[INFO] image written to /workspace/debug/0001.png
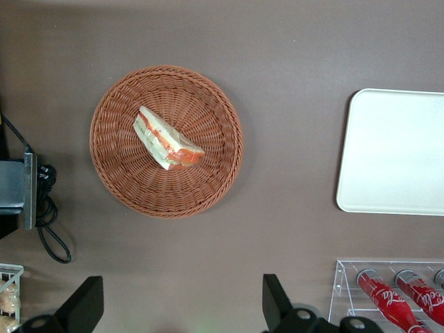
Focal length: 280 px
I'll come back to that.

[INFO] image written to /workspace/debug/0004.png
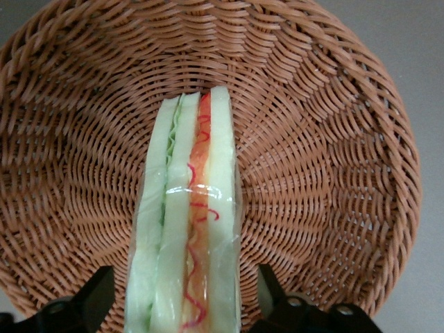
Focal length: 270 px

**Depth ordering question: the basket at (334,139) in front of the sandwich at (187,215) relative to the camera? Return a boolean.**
false

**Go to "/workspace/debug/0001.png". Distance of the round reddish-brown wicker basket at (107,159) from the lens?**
56 centimeters

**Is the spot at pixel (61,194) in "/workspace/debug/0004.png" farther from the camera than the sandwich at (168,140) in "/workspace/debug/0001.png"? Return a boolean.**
false

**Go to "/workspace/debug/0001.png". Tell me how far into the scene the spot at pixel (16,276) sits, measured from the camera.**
62 centimeters

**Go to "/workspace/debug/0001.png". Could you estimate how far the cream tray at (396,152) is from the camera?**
60 centimeters

